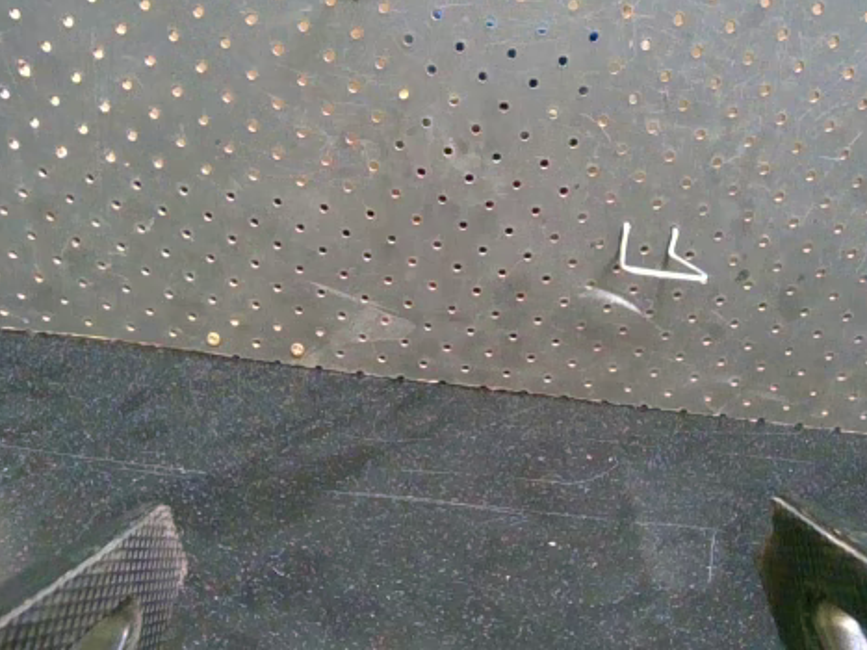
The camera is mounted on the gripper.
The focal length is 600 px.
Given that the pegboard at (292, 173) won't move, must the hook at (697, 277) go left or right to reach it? left
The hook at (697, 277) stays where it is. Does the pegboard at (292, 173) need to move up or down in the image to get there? down
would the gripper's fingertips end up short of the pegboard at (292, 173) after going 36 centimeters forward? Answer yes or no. No.
